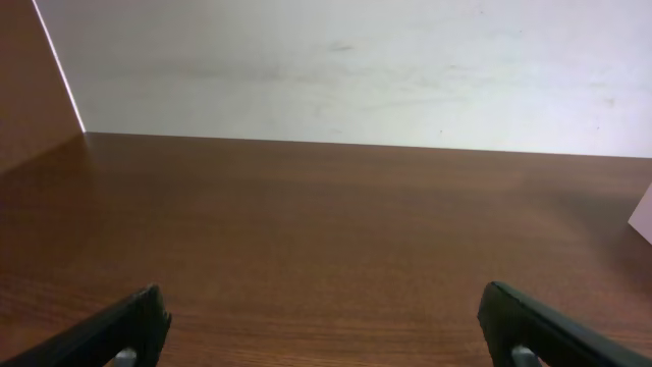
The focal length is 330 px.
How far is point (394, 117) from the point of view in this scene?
1.968ft

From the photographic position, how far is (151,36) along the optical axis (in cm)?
57.2

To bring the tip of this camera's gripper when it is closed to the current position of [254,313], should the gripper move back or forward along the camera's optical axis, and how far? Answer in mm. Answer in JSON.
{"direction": "forward", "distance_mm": 202}

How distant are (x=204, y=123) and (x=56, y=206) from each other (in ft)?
0.915

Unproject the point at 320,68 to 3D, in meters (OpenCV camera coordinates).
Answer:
(-0.012, -0.200, 0.571)

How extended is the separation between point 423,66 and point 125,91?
1.808ft

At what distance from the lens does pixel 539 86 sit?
54.9 cm

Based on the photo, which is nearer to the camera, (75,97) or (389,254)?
(389,254)

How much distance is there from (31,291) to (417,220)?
0.417 meters

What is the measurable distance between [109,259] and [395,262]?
31.0 centimetres

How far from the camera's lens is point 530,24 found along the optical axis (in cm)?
50.7

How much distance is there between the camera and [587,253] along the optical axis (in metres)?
0.368

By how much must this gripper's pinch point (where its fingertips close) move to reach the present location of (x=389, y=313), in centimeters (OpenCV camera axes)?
(5.7, 8.3, 20.3)

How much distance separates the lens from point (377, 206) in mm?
447

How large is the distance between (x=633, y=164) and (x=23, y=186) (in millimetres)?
981

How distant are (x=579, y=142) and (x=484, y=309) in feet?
2.129

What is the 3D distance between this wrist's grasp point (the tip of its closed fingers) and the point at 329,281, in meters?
0.243

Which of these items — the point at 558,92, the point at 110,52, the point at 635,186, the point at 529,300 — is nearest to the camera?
the point at 529,300

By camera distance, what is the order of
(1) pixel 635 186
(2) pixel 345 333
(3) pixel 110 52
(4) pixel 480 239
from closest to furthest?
(2) pixel 345 333 < (4) pixel 480 239 < (1) pixel 635 186 < (3) pixel 110 52

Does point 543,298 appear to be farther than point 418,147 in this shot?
No

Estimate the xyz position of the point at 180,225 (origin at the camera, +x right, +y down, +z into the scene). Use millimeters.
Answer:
(-181, 51, 407)

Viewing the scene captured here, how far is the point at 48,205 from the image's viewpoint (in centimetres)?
44.5

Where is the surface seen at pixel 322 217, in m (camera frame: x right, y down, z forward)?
(-0.007, 0.042, 0.426)

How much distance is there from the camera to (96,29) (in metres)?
0.575

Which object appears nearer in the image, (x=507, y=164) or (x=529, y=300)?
(x=529, y=300)

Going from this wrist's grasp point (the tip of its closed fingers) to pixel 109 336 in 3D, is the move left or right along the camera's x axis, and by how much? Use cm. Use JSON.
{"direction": "left", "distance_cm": 4.6}

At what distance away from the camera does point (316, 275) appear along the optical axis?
0.337m
